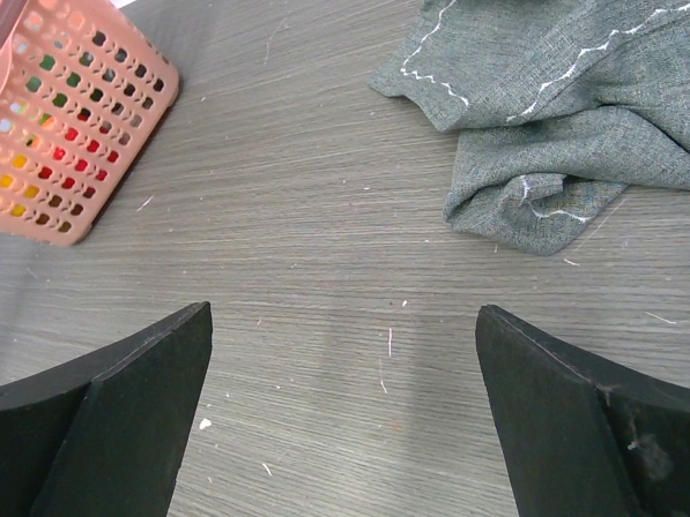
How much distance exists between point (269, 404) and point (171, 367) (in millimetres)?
199

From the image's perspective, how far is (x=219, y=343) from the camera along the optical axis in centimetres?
34.4

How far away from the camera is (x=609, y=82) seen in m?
0.224

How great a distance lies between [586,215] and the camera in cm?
23.3

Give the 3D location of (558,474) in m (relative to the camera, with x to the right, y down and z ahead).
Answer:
(0.044, 0.044, 0.091)

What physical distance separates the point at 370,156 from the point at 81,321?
331mm

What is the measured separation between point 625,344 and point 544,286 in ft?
0.152

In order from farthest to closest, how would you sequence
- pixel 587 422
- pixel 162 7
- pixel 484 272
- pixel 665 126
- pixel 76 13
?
pixel 162 7 > pixel 76 13 > pixel 484 272 > pixel 665 126 > pixel 587 422

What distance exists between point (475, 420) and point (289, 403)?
121 mm

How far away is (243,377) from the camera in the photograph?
32.1 centimetres

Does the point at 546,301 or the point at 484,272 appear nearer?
the point at 546,301

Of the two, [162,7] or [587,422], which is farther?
[162,7]

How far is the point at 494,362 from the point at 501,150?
0.146 metres

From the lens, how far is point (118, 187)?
496mm

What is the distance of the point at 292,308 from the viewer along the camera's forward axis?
32.0 cm

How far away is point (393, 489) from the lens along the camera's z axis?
0.801ft

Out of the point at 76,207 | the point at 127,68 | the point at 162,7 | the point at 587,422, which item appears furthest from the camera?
the point at 162,7

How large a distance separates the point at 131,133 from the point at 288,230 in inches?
9.68

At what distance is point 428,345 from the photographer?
26.2cm

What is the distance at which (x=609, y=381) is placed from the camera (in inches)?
3.19

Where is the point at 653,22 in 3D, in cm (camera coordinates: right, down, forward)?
(15.0, -11.5, 21.7)

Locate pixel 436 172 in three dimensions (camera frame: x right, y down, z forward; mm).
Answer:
(60, -57, 298)

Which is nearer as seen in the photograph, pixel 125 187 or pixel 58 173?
pixel 58 173
